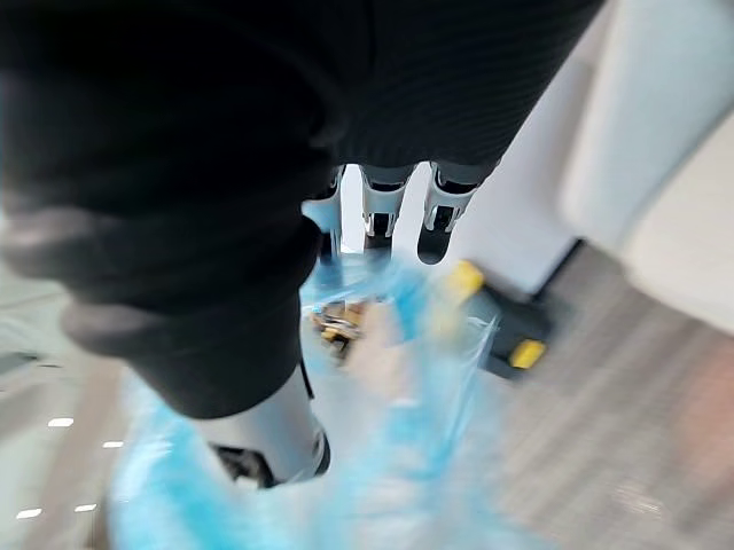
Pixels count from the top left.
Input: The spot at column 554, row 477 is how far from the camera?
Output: 865 mm
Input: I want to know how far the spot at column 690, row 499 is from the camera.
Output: 602 mm
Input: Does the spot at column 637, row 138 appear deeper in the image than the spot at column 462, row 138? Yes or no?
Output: yes
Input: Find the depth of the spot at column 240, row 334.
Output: 63 mm
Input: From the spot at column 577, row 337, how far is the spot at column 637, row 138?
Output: 627 mm
